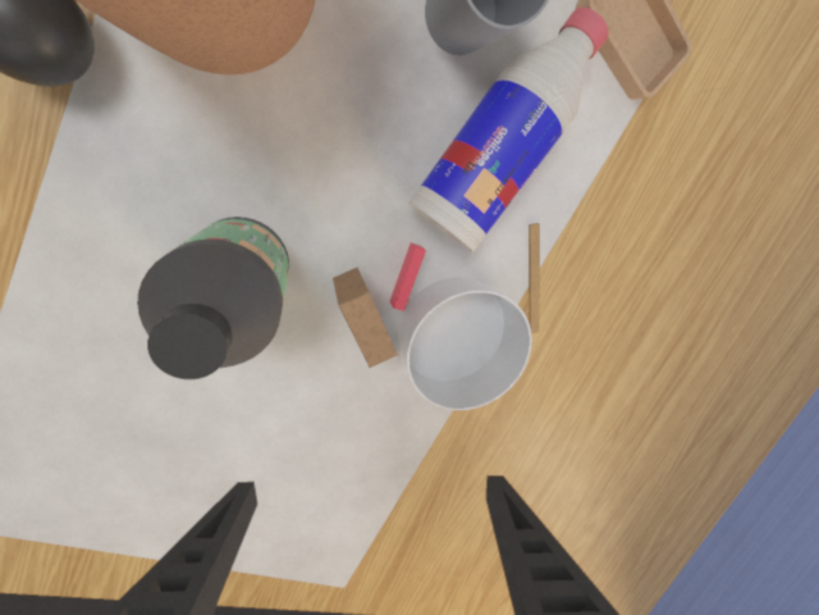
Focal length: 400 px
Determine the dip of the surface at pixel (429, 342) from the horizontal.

approximately 0 degrees

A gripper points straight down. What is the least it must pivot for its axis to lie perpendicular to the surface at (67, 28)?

approximately 62 degrees

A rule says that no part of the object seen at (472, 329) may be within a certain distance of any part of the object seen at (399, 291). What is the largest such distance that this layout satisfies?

approximately 5 mm

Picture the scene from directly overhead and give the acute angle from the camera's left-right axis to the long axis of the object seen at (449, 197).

approximately 52 degrees

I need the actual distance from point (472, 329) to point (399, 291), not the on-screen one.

approximately 87 mm

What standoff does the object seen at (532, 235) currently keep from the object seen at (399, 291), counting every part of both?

approximately 97 mm

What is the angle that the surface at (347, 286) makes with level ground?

approximately 90 degrees

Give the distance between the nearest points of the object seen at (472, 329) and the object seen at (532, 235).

approximately 25 mm

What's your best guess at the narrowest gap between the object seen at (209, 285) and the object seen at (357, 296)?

approximately 34 mm

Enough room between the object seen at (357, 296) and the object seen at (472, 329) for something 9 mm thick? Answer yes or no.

yes

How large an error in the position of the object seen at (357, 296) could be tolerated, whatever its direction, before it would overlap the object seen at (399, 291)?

approximately 12 mm

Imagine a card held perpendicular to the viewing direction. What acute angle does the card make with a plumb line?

approximately 66 degrees

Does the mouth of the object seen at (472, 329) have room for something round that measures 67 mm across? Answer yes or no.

yes

